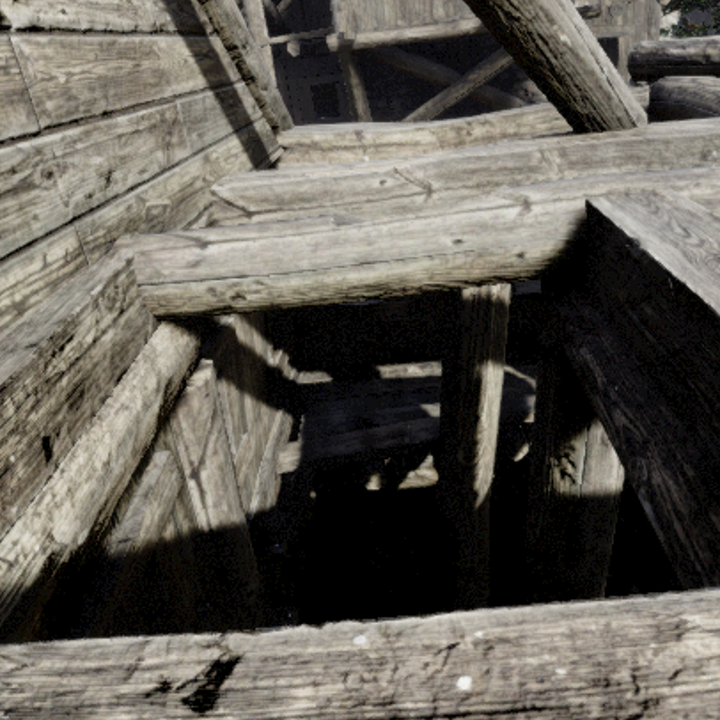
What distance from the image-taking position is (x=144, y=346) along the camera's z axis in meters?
2.79

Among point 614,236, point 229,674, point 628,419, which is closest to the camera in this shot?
point 229,674

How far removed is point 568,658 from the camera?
81cm

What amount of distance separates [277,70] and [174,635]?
17478mm

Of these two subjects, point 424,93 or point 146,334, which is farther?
point 424,93

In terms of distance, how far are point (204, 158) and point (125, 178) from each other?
1199mm

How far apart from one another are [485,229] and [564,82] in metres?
1.78

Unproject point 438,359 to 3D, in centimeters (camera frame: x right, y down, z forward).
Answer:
(110, -2, 761)

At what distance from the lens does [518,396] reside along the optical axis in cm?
665

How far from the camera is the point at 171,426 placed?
3.24 m

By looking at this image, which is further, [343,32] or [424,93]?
[424,93]

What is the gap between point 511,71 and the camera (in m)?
13.2

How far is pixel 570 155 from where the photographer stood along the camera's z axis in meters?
3.80

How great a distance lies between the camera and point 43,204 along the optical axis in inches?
91.3

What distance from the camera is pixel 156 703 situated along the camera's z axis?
84 cm

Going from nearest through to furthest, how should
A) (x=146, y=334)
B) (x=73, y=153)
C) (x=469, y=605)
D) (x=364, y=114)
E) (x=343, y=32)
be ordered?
(x=73, y=153)
(x=146, y=334)
(x=469, y=605)
(x=343, y=32)
(x=364, y=114)

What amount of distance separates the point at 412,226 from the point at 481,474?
340 cm

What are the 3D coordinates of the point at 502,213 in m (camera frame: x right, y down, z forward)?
(0.66, -0.67, 2.54)

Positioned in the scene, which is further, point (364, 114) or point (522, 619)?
point (364, 114)

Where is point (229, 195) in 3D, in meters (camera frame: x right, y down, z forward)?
(-0.90, -1.16, 4.08)

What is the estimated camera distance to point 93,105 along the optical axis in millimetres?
2743

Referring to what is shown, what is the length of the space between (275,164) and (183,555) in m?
4.61

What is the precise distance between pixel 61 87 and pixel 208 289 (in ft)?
3.35
